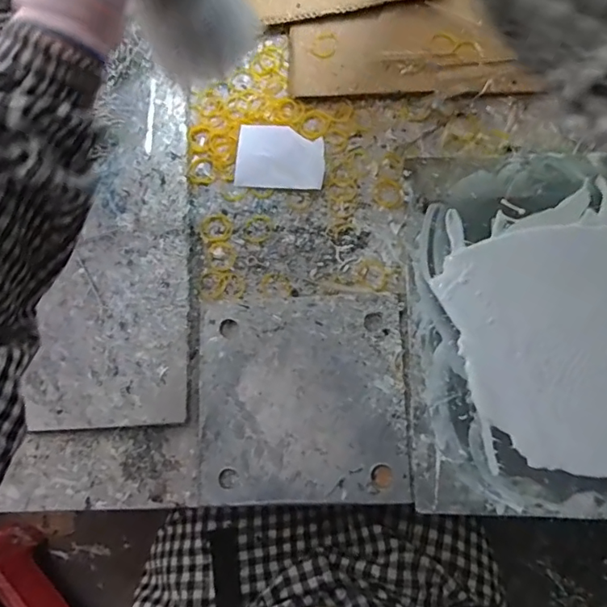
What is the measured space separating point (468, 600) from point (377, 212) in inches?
15.26

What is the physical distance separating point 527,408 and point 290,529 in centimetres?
27.0

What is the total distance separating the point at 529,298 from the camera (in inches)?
18.81

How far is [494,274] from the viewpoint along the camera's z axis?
49.0cm

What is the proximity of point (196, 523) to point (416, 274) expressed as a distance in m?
0.34

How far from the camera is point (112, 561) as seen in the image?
3.609ft

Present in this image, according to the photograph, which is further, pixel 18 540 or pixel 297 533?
pixel 18 540

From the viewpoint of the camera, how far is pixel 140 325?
50.6 cm

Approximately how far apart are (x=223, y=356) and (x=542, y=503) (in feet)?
1.04

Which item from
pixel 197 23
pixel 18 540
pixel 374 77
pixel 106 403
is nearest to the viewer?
pixel 197 23

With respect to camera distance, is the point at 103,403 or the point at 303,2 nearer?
the point at 103,403

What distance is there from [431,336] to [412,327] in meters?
0.02

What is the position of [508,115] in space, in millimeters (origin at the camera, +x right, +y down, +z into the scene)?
(214, -196, 536)

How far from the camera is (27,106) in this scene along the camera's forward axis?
0.26 meters

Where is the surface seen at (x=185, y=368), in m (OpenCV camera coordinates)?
(-0.113, 0.062, 0.494)

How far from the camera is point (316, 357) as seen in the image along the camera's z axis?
19.41 inches

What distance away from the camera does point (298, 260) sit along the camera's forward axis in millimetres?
522

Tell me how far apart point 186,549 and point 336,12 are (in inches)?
23.09

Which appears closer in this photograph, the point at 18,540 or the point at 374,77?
the point at 374,77

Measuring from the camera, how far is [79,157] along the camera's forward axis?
32.3 cm

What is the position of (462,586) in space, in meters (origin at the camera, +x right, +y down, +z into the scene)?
(0.157, 0.279, 0.509)

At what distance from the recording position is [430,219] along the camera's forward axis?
1.690 ft

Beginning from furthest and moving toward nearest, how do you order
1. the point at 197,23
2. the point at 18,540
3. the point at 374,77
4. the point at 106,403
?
the point at 18,540 > the point at 374,77 > the point at 106,403 > the point at 197,23
